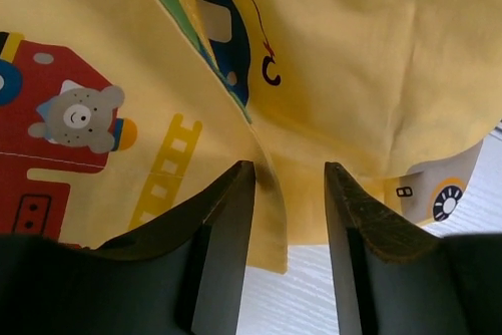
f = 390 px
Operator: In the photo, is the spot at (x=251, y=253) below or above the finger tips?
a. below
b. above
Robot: a
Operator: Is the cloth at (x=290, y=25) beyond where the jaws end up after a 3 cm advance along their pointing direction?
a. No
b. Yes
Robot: a
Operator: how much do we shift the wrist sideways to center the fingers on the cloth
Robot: 0.2 cm to the right
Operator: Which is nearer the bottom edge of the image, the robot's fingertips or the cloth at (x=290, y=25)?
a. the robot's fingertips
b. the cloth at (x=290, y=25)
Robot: a
